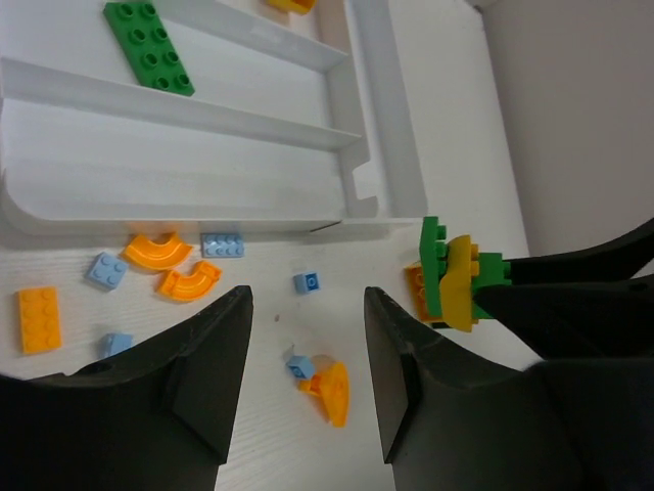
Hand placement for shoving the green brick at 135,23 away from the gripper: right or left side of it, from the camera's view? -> Right
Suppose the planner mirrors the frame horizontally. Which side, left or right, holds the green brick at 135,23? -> Right
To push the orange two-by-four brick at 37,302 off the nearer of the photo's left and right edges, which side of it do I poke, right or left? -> Right
